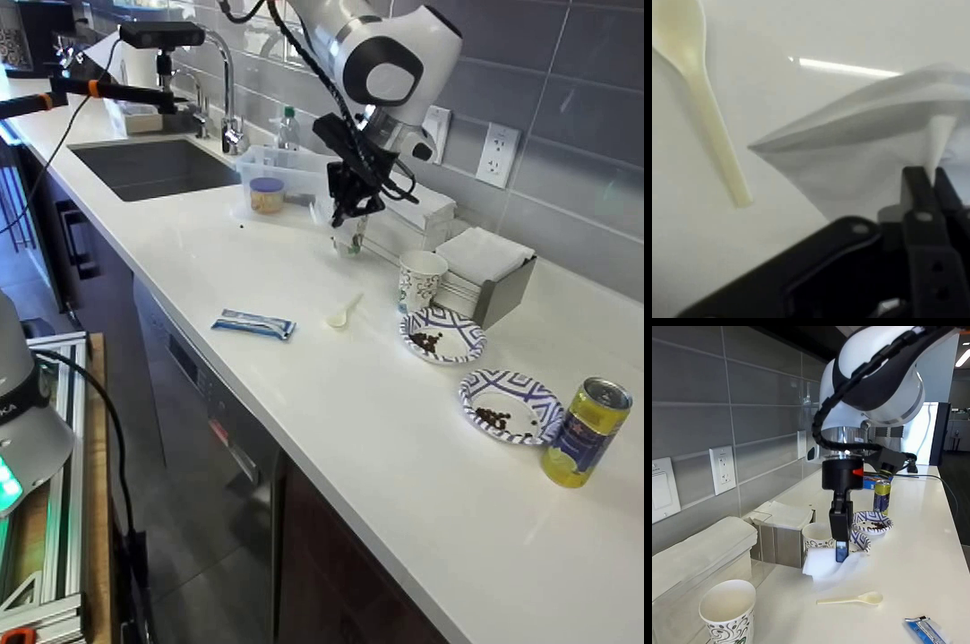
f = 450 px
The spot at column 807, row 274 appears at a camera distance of 4.0 in.
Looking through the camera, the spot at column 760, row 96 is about 11.5 in away.
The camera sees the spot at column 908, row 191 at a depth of 5.8 in.
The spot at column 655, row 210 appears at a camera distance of 11.4 in.
